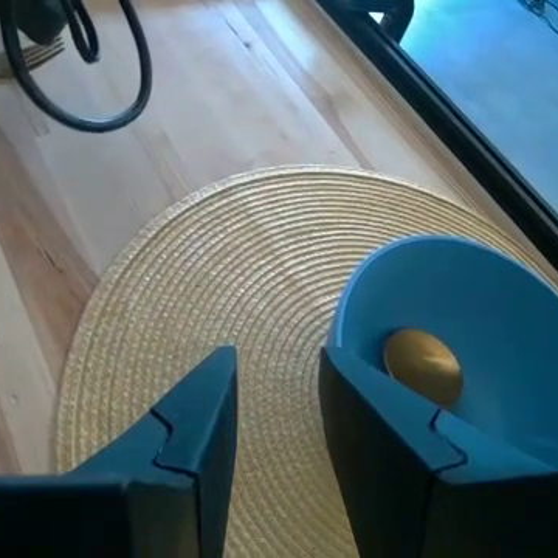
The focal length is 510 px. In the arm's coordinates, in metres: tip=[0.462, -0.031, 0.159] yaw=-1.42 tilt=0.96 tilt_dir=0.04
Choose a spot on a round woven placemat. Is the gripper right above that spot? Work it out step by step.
Round woven placemat: at (199, 295)
Going straight down, the gripper lands at: (204, 505)
Error right in the image ≈ -0.009 m
Error up in the image ≈ 0.117 m
Image right, in the arm's axes = (cos(yaw), sin(yaw)) = (cos(-1.42), sin(-1.42)) = (0.150, -0.989)
Image up, in the arm's axes = (-sin(yaw), cos(yaw)) = (0.989, 0.150)
Move = error right × image right + error up × image up = -0.009 × (0.150, -0.989) + 0.117 × (0.989, 0.150) = (0.114, 0.026) m
Target = tip + move = (0.462, -0.031) + (0.114, 0.026) = (0.576, -0.005) m
Distance to move = √(0.114² + 0.026²) = 0.117 m
Lined up (within 0.02 m)? 0.117 ≥ 0.02, so no
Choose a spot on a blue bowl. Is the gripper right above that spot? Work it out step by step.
Blue bowl: at (478, 334)
Going straight down, the gripper lands at: (204, 505)
Error right in the image ≈ 0.159 m
Error up in the image ≈ 0.097 m
Image right, in the arm's axes = (cos(yaw), sin(yaw)) = (cos(-1.42), sin(-1.42)) = (0.150, -0.989)
Image up, in the arm's axes = (-sin(yaw), cos(yaw)) = (0.989, 0.150)
Move = error right × image right + error up × image up = 0.159 × (0.150, -0.989) + 0.097 × (0.989, 0.150) = (0.120, -0.143) m
Target = tip + move = (0.462, -0.031) + (0.120, -0.143) = (0.582, -0.174) m
Distance to move = √(0.120² + (-0.143)²) = 0.187 m
Lined up (within 0.02 m)? 0.187 ≥ 0.02, so no
